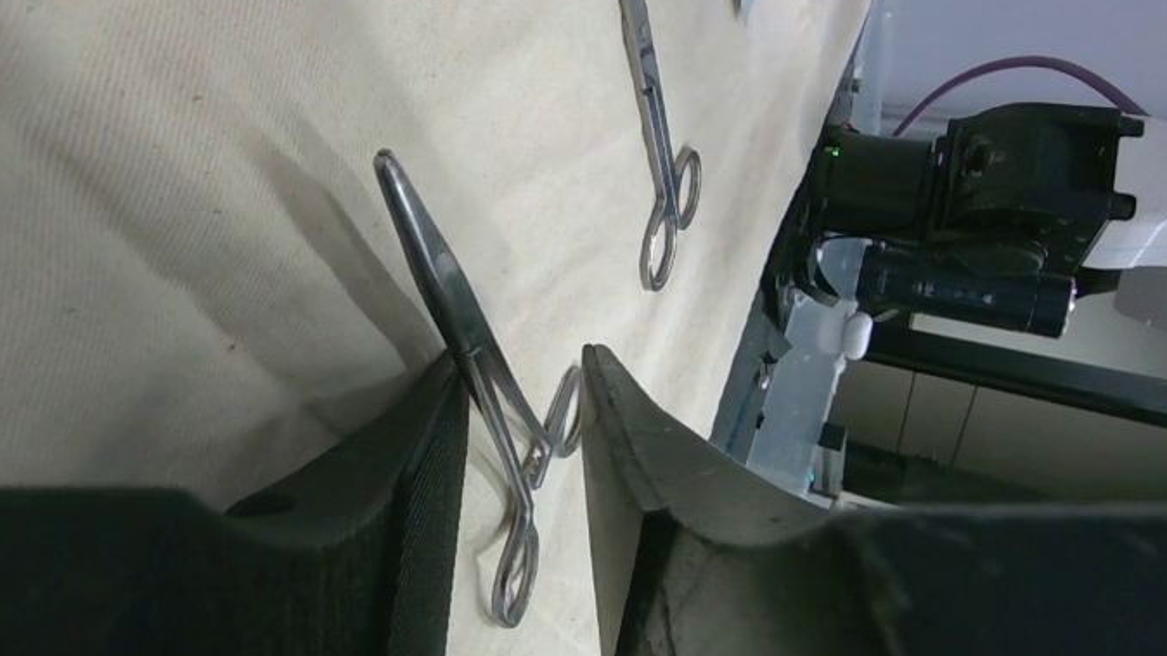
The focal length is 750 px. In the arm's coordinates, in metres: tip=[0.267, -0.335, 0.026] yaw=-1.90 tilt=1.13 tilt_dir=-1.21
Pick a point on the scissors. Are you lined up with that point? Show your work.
Scissors: at (442, 282)
Where the gripper would land if it went straight down: (492, 356)
Gap right in the picture ≈ -0.023 m
Gap up in the picture ≈ 0.022 m
Picture right, in the arm's axes = (cos(yaw), sin(yaw)) = (cos(-1.90), sin(-1.90)) = (-0.323, -0.946)
Picture up, in the arm's axes = (-sin(yaw), cos(yaw)) = (0.946, -0.323)
Move = gap right × picture right + gap up × picture up = -0.023 × (-0.323, -0.946) + 0.022 × (0.946, -0.323) = (0.028, 0.015) m
Goal = tip + move = (0.267, -0.335) + (0.028, 0.015) = (0.295, -0.320) m
Length of the move = √(0.028² + 0.015²) = 0.032 m
Lined up (within 0.02 m)? 0.032 ≥ 0.02, so no
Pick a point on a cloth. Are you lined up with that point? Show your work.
Cloth: at (115, 45)
Where the gripper would land if it went straight down: (492, 356)
Gap right in the picture ≈ -0.073 m
Gap up in the picture ≈ 0.059 m
Picture right, in the arm's axes = (cos(yaw), sin(yaw)) = (cos(-1.90), sin(-1.90)) = (-0.323, -0.946)
Picture up, in the arm's axes = (-sin(yaw), cos(yaw)) = (0.946, -0.323)
Move = gap right × picture right + gap up × picture up = -0.073 × (-0.323, -0.946) + 0.059 × (0.946, -0.323) = (0.079, 0.050) m
Goal = tip + move = (0.267, -0.335) + (0.079, 0.050) = (0.346, -0.285) m
Length of the move = √(0.079² + 0.050²) = 0.093 m
Lined up (within 0.02 m)? 0.093 ≥ 0.02, so no
